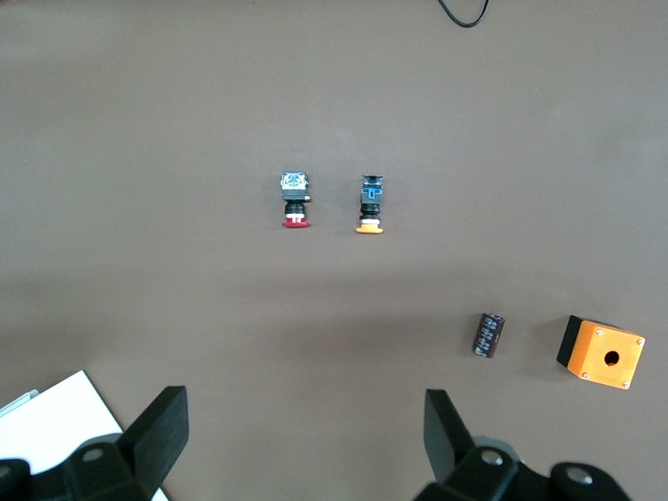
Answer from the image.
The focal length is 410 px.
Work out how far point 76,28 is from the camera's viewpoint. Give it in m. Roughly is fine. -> 0.58 m
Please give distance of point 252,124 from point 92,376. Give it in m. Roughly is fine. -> 0.47 m
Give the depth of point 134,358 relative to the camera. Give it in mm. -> 639 mm
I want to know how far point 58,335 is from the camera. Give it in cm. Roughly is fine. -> 64 cm
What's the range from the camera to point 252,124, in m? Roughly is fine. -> 0.59 m
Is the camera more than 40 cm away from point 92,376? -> yes
